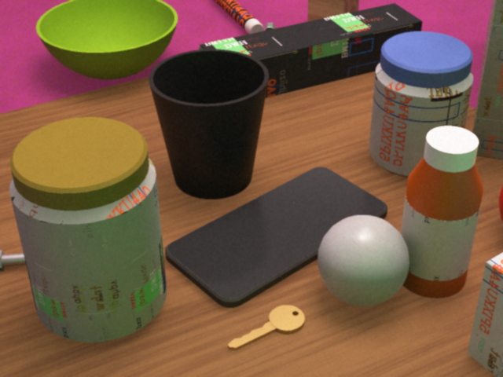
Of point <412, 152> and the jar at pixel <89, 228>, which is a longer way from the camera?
point <412, 152>
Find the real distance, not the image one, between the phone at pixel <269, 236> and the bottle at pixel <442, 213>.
about 129mm
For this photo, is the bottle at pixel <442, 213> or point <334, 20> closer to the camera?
the bottle at pixel <442, 213>
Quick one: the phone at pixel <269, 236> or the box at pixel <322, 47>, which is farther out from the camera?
the box
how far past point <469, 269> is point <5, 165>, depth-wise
about 105mm
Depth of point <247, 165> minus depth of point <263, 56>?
about -102mm
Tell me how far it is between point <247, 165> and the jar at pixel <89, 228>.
about 192mm
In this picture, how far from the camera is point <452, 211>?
about 484mm
